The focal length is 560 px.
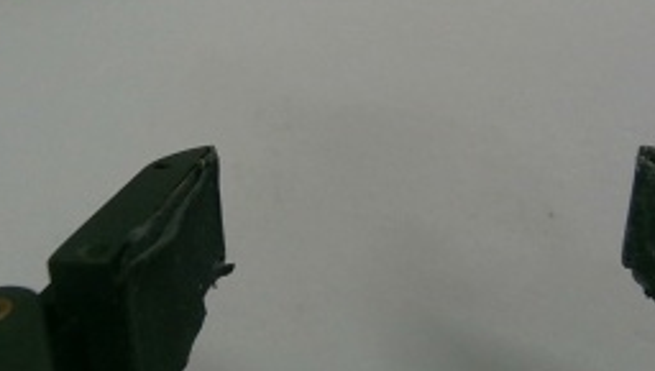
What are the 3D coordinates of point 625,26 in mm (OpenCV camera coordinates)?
(113, -60, 197)

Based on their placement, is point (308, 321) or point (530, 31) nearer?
point (308, 321)

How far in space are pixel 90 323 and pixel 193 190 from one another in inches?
0.97

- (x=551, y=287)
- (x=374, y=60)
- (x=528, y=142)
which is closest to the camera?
(x=551, y=287)

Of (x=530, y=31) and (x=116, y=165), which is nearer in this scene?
(x=116, y=165)

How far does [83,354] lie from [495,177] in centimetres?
12.3

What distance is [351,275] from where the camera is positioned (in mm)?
149

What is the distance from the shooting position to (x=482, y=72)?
18.8cm

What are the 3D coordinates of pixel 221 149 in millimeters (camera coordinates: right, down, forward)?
(-32, -11, 176)

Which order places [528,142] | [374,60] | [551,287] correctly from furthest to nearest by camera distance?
[374,60]
[528,142]
[551,287]

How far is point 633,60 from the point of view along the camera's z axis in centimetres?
18.7

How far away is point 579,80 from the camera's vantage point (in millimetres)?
183

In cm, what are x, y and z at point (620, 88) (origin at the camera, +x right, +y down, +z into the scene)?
(10.0, -3.3, 18.0)

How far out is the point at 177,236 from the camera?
81 mm

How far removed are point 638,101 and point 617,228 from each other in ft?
0.174

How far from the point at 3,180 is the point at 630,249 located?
0.170 meters

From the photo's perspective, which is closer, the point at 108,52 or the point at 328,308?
the point at 328,308

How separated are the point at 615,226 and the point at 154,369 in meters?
0.129

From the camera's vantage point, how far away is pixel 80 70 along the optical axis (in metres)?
0.199

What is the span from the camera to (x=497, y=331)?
0.138 meters

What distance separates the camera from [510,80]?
0.185 m

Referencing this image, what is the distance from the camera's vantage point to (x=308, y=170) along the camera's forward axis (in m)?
0.169

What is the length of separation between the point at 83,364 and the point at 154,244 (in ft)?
0.054
